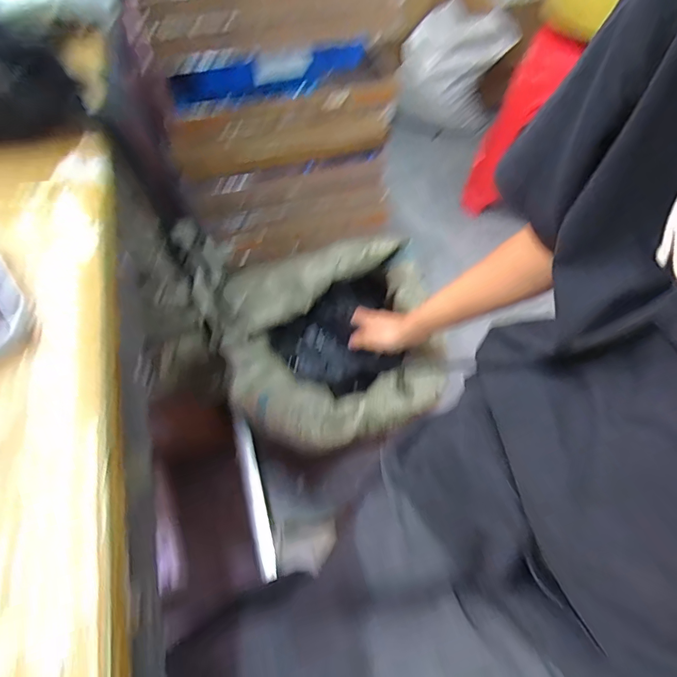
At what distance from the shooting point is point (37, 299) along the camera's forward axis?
8.14 inches

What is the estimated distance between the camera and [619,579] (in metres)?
0.261

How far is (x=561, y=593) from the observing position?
0.283 m

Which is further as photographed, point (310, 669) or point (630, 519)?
point (310, 669)

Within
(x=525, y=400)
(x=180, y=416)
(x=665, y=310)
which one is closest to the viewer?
(x=665, y=310)

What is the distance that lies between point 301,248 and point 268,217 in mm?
127

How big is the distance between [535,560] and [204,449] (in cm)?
75.0

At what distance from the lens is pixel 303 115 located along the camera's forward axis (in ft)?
2.695

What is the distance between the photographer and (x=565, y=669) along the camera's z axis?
27.1 centimetres

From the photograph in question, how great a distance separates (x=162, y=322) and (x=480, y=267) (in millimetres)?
510

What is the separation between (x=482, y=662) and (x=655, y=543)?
138 mm

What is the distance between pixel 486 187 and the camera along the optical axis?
4.274 feet

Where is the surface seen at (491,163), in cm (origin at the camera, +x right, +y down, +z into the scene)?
(48.2, -55.0, 128.8)

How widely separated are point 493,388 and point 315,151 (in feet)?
2.374

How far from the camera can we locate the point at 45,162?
0.293 metres

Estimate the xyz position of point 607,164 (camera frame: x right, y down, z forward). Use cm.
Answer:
(15.5, -10.0, 23.6)

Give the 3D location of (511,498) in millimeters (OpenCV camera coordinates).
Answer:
(133, 123, 314)

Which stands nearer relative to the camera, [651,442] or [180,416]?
[651,442]

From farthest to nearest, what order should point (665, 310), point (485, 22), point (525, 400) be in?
1. point (485, 22)
2. point (525, 400)
3. point (665, 310)

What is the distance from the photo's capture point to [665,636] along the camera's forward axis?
241 millimetres

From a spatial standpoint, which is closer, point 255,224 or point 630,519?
point 630,519

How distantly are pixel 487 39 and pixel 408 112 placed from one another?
37.8 cm

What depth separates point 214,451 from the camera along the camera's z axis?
0.911m
